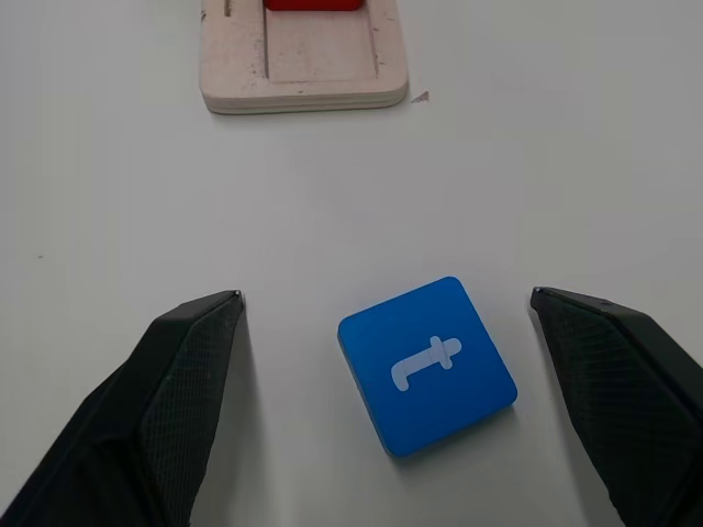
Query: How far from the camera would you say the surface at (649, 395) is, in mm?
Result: 65 mm
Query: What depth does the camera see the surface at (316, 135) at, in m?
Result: 0.133 m
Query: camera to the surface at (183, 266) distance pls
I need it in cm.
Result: 11.5 cm
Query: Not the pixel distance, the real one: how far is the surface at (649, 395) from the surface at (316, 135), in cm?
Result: 10.5 cm
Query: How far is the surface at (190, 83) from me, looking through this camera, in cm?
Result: 13.6 cm
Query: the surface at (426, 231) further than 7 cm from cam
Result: yes
